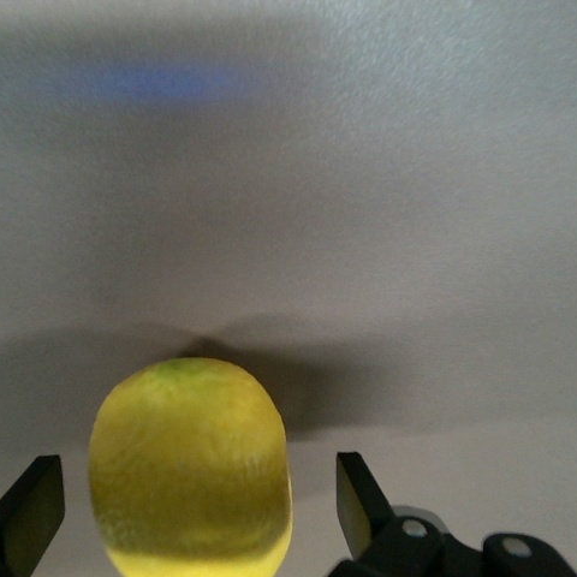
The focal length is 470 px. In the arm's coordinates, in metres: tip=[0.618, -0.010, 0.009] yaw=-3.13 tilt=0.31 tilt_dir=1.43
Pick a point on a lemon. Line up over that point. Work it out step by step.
Lemon: pixel (189, 474)
Going straight down, the gripper lands at: (200, 459)
Error right in the picture ≈ 0.000 m
Error up in the picture ≈ 0.026 m (measured parallel to the ground, though from here the point appears below the landing spot)
Picture right, in the arm's axes = (cos(yaw), sin(yaw)) = (cos(-3.13), sin(-3.13)) = (-1.000, -0.012)
Picture up, in the arm's axes = (-sin(yaw), cos(yaw)) = (0.012, -1.000)
Move = error right * picture right + error up * picture up = 0.000 * (-1.000, -0.012) + 0.026 * (0.012, -1.000) = (0.000, -0.026) m
Target = tip + move = (0.618, -0.010) + (0.000, -0.026) = (0.618, -0.036) m
Length of the move = sqrt(0.000^2 + (-0.026)^2) = 0.026 m
Lined up to begin with (within 0.02 m)? 0.026 >= 0.02, so no
